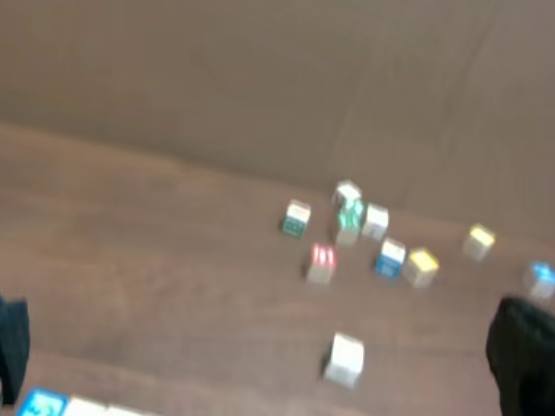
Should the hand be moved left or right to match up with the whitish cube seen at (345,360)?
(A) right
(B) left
A

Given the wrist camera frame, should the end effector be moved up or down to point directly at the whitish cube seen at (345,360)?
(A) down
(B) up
A

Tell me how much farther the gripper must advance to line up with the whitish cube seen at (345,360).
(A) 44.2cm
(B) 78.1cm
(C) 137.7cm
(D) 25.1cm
D

